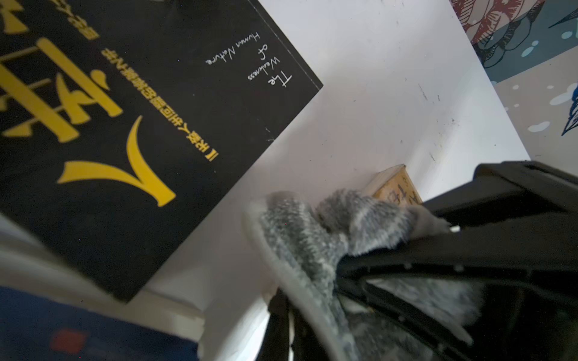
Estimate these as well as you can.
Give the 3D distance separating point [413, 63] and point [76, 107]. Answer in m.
0.292 meters

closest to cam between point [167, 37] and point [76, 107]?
Point [76, 107]

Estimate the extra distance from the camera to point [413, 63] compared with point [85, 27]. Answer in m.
0.152 meters

